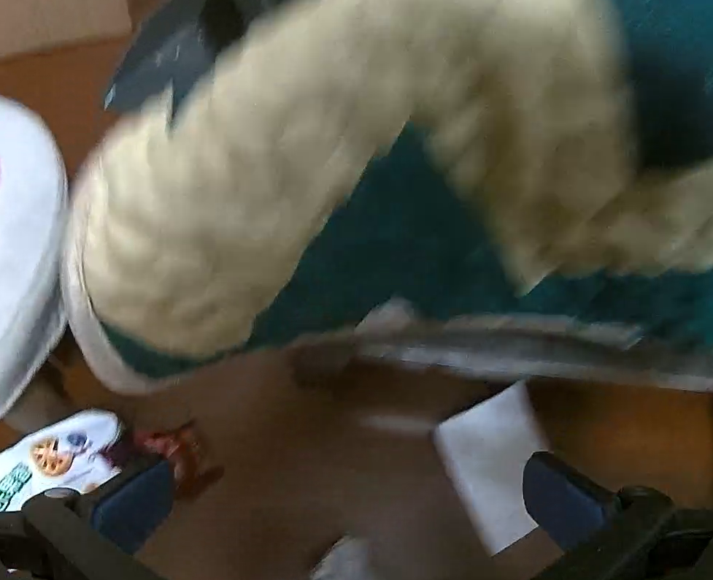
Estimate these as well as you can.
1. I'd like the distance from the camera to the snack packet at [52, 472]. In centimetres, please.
About 35.3 centimeters
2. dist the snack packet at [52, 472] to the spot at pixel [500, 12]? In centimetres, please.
About 40.9 centimeters
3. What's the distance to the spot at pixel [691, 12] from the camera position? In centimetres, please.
About 11.5 centimeters
